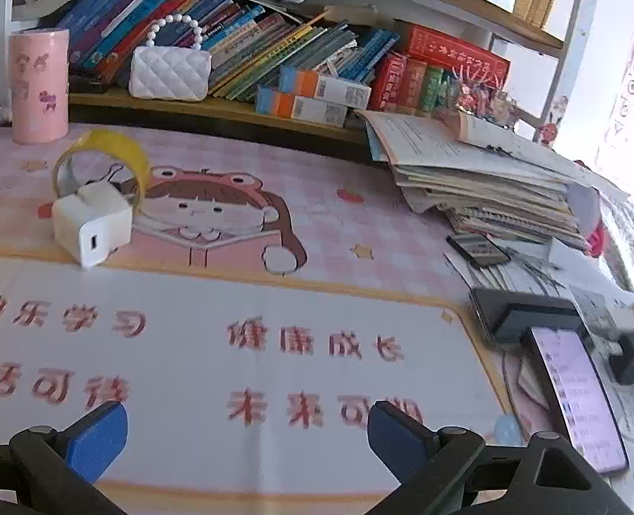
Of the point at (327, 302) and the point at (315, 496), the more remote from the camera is the point at (327, 302).
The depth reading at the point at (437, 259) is 488 mm.
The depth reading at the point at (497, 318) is 389 mm.
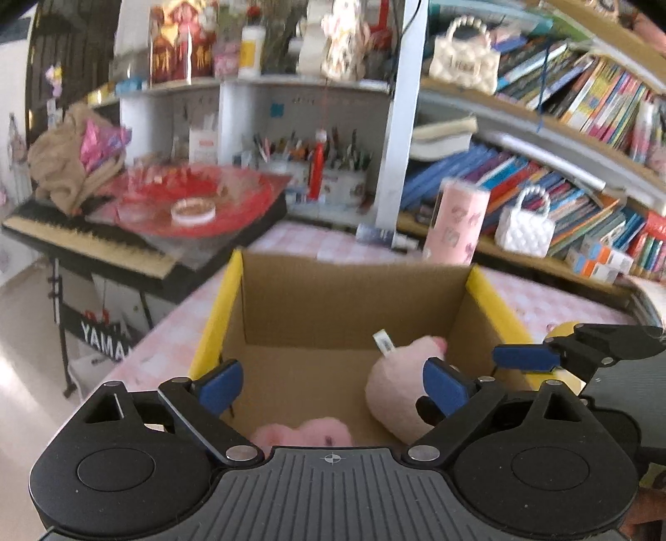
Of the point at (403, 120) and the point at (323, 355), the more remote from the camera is the point at (403, 120).
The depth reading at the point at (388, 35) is 475 mm.
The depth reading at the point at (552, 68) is 388 mm.
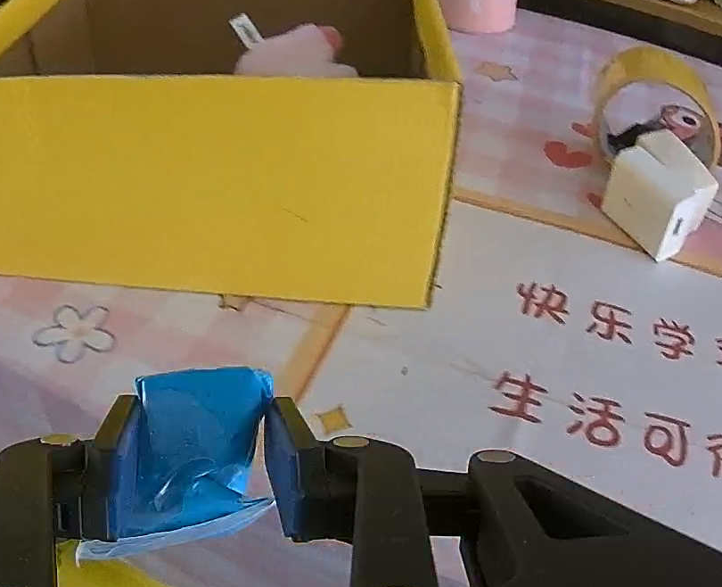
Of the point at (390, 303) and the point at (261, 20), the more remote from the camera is the point at (261, 20).
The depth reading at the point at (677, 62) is 380 mm.
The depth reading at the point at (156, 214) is 286 mm.
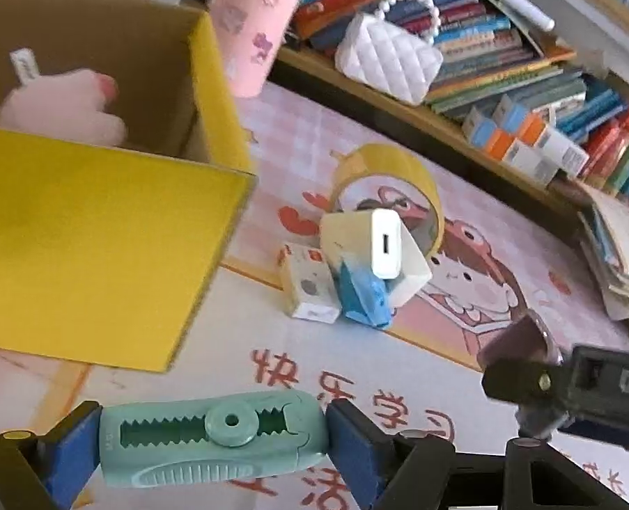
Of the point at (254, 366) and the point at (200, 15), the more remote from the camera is the point at (200, 15).
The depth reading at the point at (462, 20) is 640 mm.
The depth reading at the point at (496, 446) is 316 mm.
